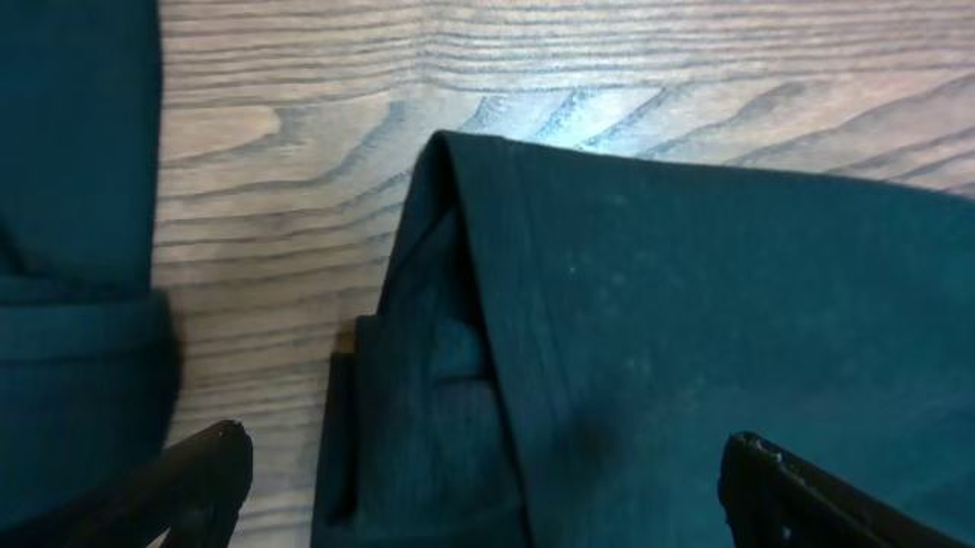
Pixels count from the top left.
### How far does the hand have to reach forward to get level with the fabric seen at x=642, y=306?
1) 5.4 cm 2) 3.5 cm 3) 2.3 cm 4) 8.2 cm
1

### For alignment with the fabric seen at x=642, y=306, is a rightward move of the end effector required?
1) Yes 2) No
1

